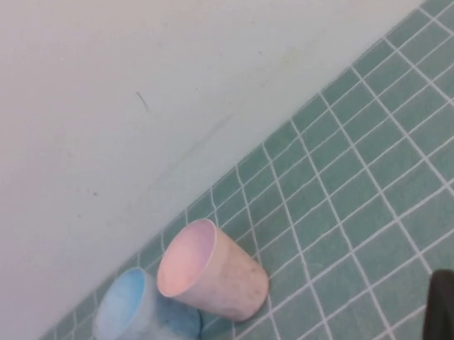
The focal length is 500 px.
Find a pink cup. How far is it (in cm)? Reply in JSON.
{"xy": [211, 271], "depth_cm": 41.5}
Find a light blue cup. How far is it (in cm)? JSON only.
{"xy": [142, 313], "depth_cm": 45.1}
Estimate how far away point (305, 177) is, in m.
0.51
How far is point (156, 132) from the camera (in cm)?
59.1
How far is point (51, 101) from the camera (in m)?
0.55
